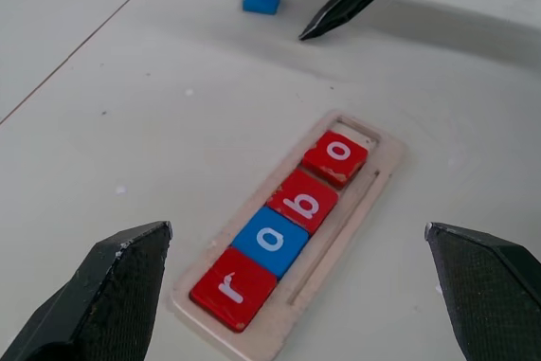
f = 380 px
Looking at the gripper camera image, is the blue block at [270, 239] narrower than 80 millimetres? -> Yes
Is a gripper opening of 20 millimetres too small to fit around the red tile? -> Yes
What displacement of the red tile at [232, 291], in camera-frame left/right, up/down and forward/back, would make it coincide with the blue block at [270, 239]? Give it in millimeters. No need to be exact. -> 18 millimetres right, then 23 millimetres up, then 17 millimetres forward
